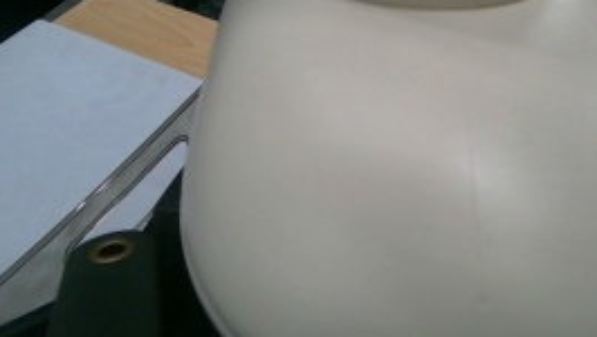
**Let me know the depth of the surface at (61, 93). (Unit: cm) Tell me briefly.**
The estimated depth of the surface at (61, 93) from the camera is 39.4 cm.

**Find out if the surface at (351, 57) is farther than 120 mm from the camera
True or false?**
false

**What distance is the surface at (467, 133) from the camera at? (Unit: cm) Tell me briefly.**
The surface at (467, 133) is at a depth of 5.9 cm.

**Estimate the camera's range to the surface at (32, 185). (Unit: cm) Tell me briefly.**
From the viewpoint of this photo, the surface at (32, 185) is 34.3 cm away.

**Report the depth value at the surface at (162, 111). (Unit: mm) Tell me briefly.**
The surface at (162, 111) lies at roughly 373 mm from the camera.

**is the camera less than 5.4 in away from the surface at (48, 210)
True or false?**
false

